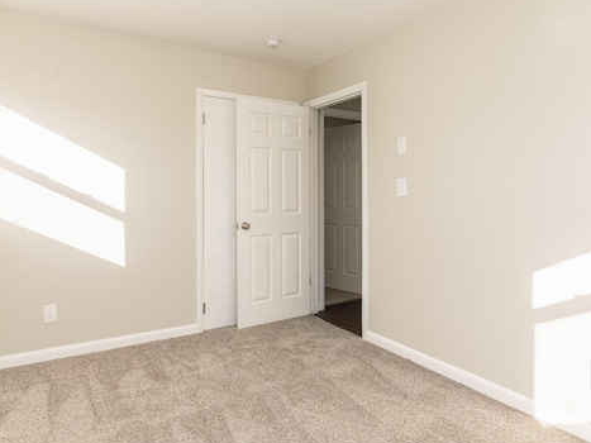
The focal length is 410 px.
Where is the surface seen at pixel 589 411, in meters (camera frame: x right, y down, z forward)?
(1.42, 0.92, 2.02)

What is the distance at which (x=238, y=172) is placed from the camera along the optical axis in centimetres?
364

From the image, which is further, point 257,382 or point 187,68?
point 187,68

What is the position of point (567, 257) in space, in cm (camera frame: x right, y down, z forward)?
(138, 18, 208)

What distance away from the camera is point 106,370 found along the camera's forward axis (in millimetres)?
2840

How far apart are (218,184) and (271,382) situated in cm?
180

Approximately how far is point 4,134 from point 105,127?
0.63 metres

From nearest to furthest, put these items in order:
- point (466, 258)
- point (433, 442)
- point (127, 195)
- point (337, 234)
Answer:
point (433, 442) < point (466, 258) < point (127, 195) < point (337, 234)

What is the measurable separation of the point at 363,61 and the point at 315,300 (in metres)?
2.32

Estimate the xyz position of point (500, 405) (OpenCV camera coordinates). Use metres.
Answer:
(1.15, 1.03, 2.35)

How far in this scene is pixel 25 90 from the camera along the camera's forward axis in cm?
285

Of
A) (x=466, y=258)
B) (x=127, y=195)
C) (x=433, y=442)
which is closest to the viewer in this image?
(x=433, y=442)

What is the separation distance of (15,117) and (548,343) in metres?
3.57

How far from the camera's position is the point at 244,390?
8.31 ft

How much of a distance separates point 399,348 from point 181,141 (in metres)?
2.39

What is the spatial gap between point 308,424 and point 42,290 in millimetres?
2102

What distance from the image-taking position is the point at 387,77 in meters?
3.12

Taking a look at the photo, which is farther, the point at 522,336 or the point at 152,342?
the point at 152,342

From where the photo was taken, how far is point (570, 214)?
206cm

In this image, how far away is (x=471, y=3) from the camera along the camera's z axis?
2.49m

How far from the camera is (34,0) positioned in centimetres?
265

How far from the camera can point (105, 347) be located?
3.21 meters
